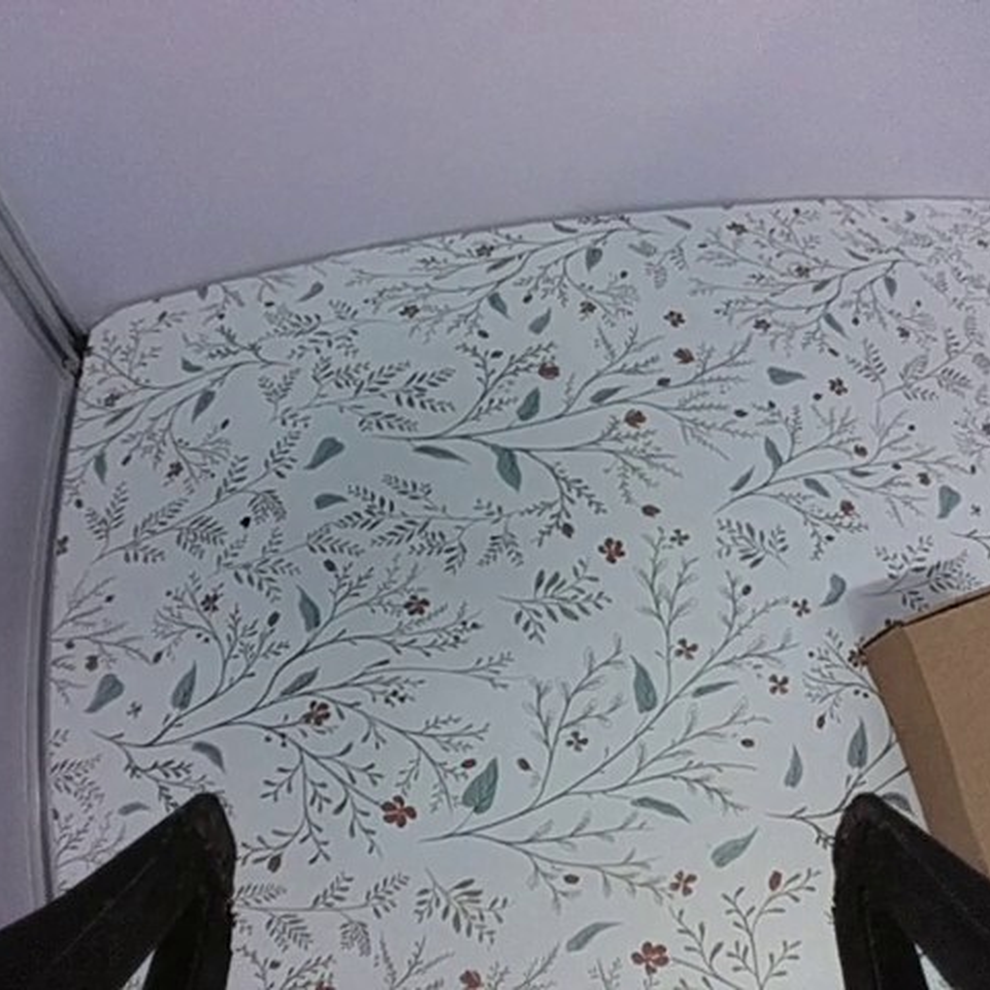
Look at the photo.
> Could you tell me how far to the left or right the box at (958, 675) is from the fingers? Tell me briefly.
It's 24.7 cm to the right.
> In the approach direction, what's the distance between the fingertips and the box? Tell me briefly.
About 20.8 cm along the axis.
